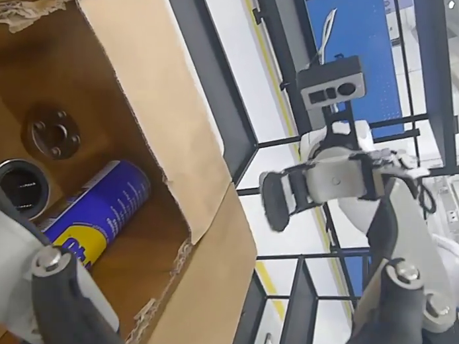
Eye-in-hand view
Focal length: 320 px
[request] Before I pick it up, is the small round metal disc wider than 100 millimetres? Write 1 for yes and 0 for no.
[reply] 0
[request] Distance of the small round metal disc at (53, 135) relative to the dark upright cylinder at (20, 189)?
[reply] 95 millimetres
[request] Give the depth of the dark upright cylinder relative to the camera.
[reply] 266 millimetres
